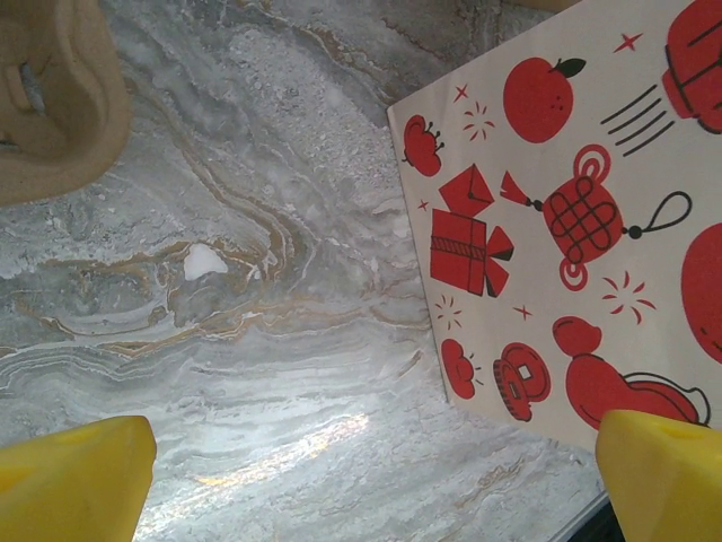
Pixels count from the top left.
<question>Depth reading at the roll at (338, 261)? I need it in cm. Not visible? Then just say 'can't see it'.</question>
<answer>can't see it</answer>
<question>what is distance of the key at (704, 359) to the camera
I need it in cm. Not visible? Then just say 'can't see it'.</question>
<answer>can't see it</answer>
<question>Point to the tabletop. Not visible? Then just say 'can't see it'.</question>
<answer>(227, 283)</answer>
